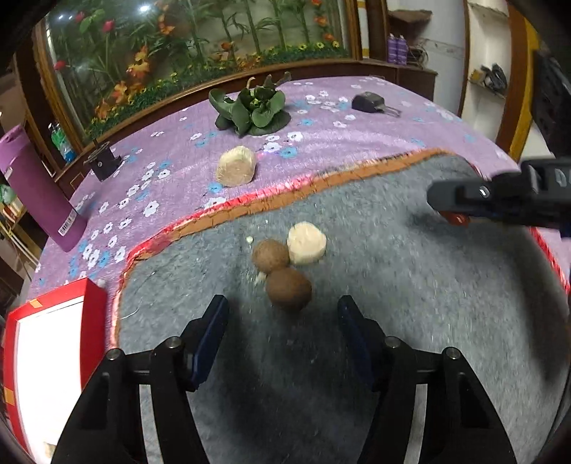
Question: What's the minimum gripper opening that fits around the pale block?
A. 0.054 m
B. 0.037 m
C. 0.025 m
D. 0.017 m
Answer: B

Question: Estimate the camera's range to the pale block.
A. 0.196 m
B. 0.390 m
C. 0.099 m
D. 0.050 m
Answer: A

